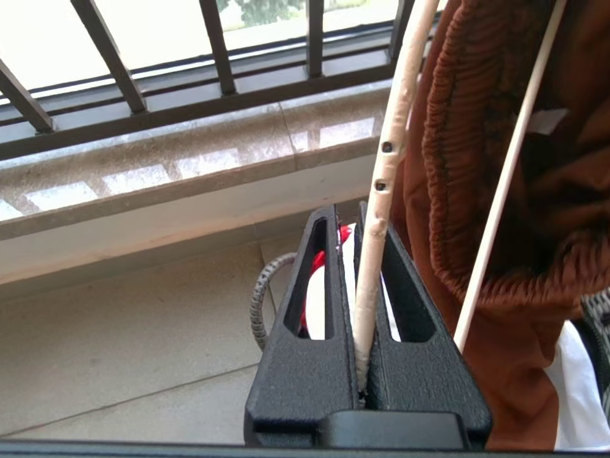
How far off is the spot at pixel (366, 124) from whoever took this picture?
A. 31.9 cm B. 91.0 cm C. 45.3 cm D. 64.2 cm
D
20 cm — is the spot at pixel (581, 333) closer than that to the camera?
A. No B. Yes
A
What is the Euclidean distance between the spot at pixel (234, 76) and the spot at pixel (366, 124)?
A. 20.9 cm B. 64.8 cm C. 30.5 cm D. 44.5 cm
A
